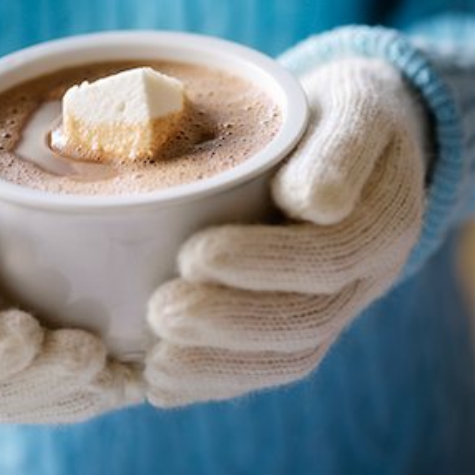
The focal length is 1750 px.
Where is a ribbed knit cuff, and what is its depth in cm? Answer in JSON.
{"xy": [432, 100], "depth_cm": 57.7}
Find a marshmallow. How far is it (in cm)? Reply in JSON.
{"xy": [122, 115], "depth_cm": 48.7}
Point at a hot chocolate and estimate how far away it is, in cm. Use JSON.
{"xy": [181, 160], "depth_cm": 48.8}
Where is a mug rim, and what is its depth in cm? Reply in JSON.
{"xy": [118, 200], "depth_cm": 45.4}
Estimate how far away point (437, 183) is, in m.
0.581
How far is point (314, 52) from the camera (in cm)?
58.6
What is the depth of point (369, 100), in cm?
52.3
